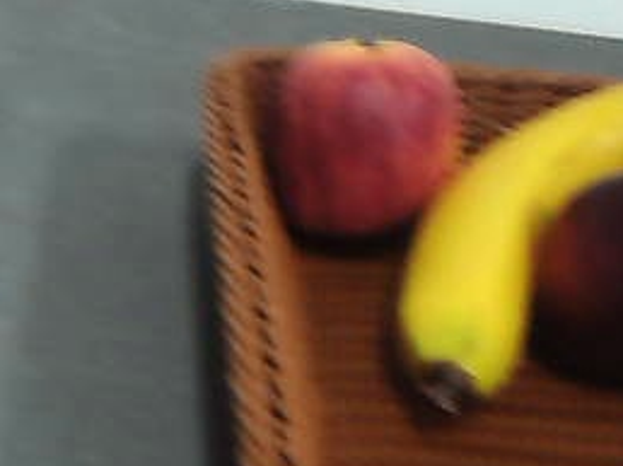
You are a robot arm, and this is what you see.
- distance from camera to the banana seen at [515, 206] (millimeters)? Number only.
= 367
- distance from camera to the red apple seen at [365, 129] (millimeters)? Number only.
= 375
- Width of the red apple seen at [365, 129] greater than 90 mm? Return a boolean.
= False
